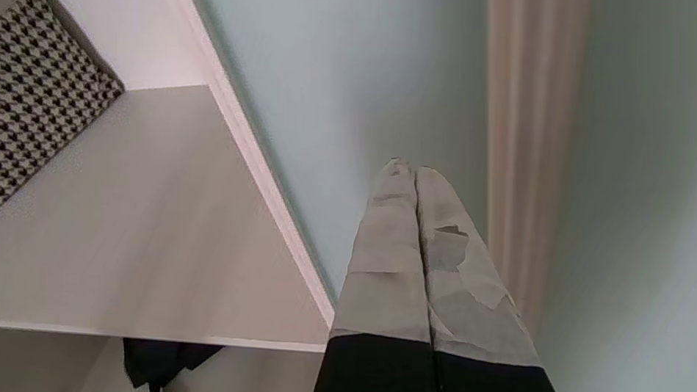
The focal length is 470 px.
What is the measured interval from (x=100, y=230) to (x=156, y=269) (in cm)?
13.0

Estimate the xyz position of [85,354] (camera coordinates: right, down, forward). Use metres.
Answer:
(-0.559, 0.339, 1.015)

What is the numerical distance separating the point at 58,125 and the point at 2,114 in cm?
8.7

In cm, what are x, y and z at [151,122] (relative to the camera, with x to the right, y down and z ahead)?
(-34.0, -12.6, 83.1)

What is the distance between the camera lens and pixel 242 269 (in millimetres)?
569

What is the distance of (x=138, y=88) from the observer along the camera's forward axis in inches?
35.49

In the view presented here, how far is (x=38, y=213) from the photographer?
2.322ft

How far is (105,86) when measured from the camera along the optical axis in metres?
0.855

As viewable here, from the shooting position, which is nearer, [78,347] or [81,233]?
[81,233]

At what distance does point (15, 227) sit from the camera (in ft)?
2.272

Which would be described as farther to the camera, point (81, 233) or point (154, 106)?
point (154, 106)

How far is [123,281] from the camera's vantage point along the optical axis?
58.6 centimetres

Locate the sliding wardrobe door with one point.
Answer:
(349,86)

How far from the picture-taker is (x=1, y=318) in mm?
581

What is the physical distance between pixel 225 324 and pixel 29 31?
551 mm

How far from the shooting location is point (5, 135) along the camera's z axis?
2.317 feet

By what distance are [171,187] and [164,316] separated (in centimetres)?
22.2

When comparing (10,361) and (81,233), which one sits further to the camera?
(10,361)
